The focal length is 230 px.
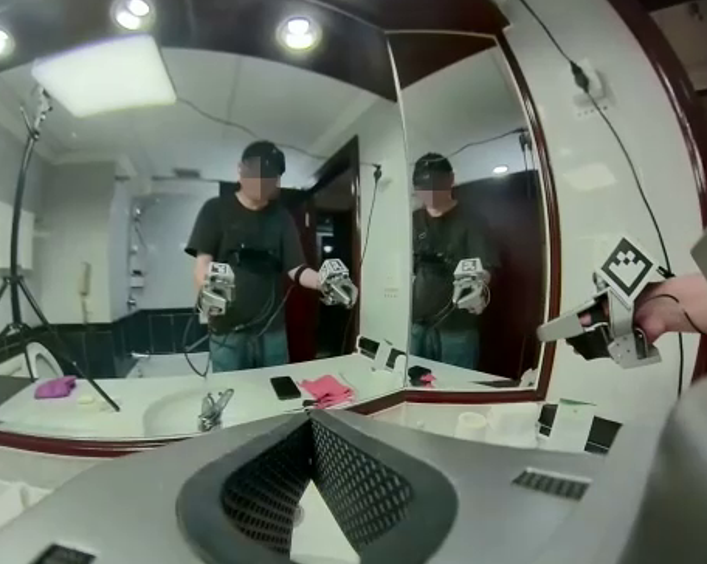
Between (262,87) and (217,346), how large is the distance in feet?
4.280

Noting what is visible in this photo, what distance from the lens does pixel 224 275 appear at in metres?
0.673

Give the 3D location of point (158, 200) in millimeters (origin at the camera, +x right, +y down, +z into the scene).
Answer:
(-1785, -809, 1670)

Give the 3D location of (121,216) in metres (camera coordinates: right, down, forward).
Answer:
(-1.757, -0.553, 1.239)

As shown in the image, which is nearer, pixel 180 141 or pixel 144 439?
pixel 144 439

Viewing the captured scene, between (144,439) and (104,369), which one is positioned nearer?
(144,439)

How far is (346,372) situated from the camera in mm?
936

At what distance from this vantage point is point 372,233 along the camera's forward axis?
3.661 ft

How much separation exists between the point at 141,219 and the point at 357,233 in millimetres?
2011

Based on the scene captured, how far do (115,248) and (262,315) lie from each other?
4.607 ft

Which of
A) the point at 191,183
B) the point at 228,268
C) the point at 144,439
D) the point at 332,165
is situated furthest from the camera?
the point at 191,183

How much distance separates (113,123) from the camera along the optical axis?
795 mm

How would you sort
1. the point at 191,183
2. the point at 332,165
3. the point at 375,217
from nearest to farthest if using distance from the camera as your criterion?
the point at 375,217, the point at 332,165, the point at 191,183

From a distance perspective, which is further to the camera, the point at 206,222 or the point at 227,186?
the point at 227,186

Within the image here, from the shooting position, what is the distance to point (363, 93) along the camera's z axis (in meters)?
1.071

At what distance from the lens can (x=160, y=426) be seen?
42.0cm

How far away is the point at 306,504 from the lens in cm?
31.1

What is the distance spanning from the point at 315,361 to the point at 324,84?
137.7 cm

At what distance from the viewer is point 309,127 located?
1.334 m

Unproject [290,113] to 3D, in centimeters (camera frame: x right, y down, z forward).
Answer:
(-32.6, -99.3, 117.4)

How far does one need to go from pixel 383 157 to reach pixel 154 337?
2476 mm

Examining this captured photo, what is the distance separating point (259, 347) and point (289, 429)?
1010mm

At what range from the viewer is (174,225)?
179.0cm
